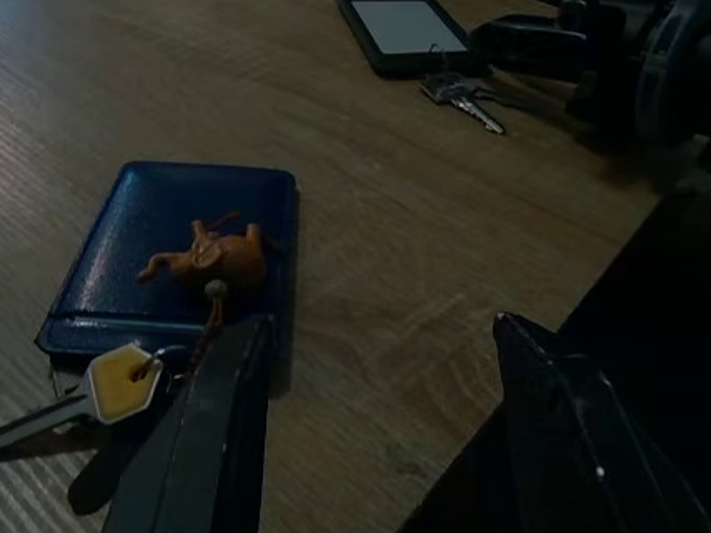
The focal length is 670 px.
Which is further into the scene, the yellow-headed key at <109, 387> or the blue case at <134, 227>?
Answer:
The blue case
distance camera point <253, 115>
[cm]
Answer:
32.2 cm
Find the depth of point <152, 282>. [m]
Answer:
0.214 m
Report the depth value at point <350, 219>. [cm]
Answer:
26.7 cm
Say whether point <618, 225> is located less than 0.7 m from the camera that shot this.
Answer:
Yep
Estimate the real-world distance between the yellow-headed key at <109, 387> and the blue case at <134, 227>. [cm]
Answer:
7.2 cm
